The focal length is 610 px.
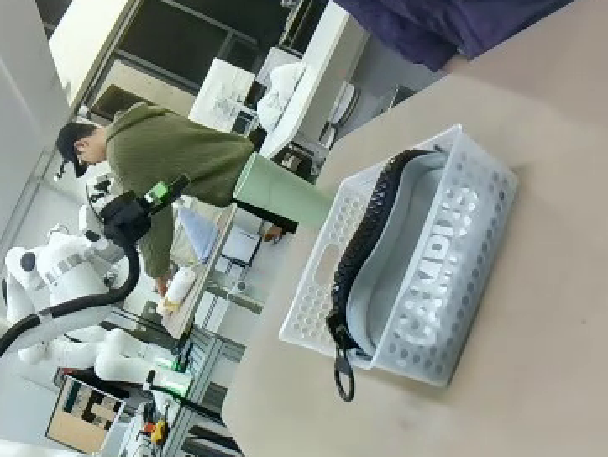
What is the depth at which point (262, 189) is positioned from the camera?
3.308ft

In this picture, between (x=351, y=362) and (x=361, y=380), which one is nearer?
(x=351, y=362)

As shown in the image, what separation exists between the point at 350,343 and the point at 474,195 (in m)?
0.157

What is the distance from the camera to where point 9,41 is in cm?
332.9

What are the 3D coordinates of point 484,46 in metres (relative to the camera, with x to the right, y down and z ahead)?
(0.223, -0.225, 0.706)

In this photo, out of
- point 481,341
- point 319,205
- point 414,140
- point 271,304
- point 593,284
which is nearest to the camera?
point 593,284

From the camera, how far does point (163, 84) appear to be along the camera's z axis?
18.319 feet

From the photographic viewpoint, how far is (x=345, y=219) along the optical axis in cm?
74.7

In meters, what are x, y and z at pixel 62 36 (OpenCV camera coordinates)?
(-2.148, -1.810, 5.099)

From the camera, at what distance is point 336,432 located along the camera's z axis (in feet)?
2.027

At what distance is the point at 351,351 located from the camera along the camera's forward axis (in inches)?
19.62

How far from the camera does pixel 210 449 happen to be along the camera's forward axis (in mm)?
2394

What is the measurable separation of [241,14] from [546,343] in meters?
5.855

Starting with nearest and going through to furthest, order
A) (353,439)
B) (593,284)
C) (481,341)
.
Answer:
(593,284) → (481,341) → (353,439)

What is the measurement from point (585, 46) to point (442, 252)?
0.749 ft

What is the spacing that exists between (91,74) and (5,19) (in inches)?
82.46

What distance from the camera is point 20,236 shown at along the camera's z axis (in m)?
4.717

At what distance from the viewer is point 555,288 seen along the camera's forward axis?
15.70 inches

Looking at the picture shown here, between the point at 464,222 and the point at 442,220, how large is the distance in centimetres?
2.3

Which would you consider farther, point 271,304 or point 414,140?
point 271,304

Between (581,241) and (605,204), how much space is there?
0.100 ft

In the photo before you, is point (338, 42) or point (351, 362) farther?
point (338, 42)

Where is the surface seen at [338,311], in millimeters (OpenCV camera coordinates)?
(28, 67, 490)
